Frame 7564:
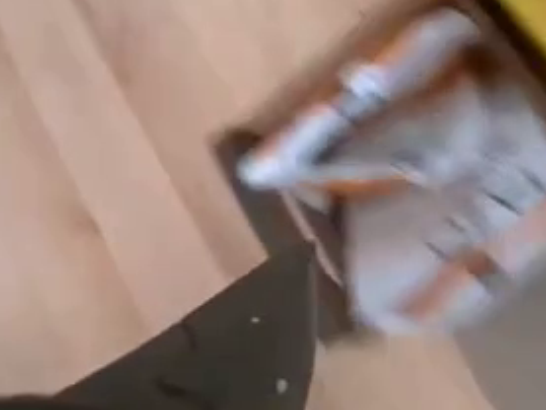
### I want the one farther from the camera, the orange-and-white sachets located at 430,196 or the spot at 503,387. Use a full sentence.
Between the orange-and-white sachets located at 430,196 and the spot at 503,387, the more distant from the lens is the spot at 503,387.

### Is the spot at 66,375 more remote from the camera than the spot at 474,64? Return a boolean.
true

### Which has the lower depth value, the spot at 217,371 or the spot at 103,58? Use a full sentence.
Out of the spot at 217,371 and the spot at 103,58, closest to the camera is the spot at 217,371.

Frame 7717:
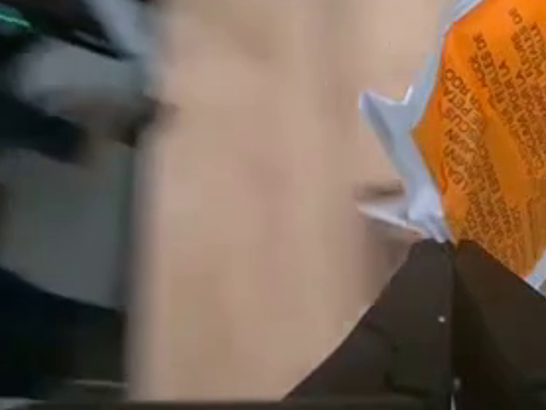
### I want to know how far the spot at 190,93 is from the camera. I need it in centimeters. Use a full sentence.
The camera sees the spot at 190,93 at a depth of 58.5 cm.

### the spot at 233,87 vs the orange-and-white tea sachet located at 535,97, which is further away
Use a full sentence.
Out of the spot at 233,87 and the orange-and-white tea sachet located at 535,97, the one further from the camera is the spot at 233,87.

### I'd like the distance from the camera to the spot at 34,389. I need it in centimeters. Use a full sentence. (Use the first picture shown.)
The depth of the spot at 34,389 is 32.6 cm.

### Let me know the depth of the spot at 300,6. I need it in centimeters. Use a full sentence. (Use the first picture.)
The z-distance from the camera to the spot at 300,6 is 25.1 cm.

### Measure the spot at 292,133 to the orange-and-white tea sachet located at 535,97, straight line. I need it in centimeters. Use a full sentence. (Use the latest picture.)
The direct distance between the spot at 292,133 and the orange-and-white tea sachet located at 535,97 works out to 38.6 cm.

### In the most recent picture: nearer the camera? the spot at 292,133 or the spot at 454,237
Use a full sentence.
Comparing the spot at 292,133 and the spot at 454,237, the smaller distance from the camera belongs to the spot at 454,237.

